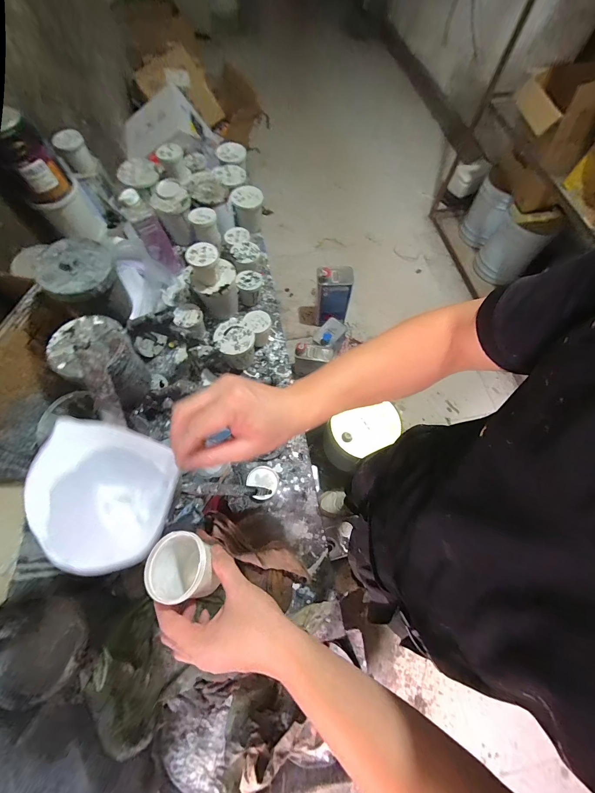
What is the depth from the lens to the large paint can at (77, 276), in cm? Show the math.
Edge pixels: (36, 281), (122, 282)
True size across the line of sight: about 14.0 cm
Apparent size = sqrt((122 - 36)^2 + (282 - 281)^2) = 86 px
Focal length: about 310 px
Distance from the camera = focal length * true size / apparent size = 310 * 14.0 / 86 = 50.5 cm
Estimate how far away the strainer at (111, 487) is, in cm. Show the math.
Edge pixels: (101, 421), (101, 575)
True size across the line of sight: about 13.7 cm
Apparent size = 575 - 421 = 154 px
Distance from the camera = focal length * true size / apparent size = 310 * 13.7 / 154 = 27.6 cm
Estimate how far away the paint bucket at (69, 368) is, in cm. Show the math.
Edge pixels: (48, 340), (150, 389)
True size across the line of sight: about 16.2 cm
Apparent size = sqrt((150 - 48)^2 + (389 - 340)^2) = 113 px
Distance from the camera = focal length * true size / apparent size = 310 * 16.2 / 113 = 44.4 cm
